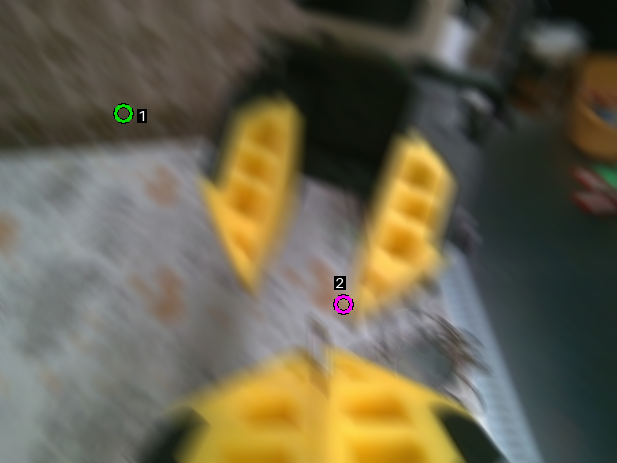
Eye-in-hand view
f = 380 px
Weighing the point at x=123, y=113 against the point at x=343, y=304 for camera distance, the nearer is the point at x=343, y=304.
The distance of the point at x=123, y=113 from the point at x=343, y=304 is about 570 mm.
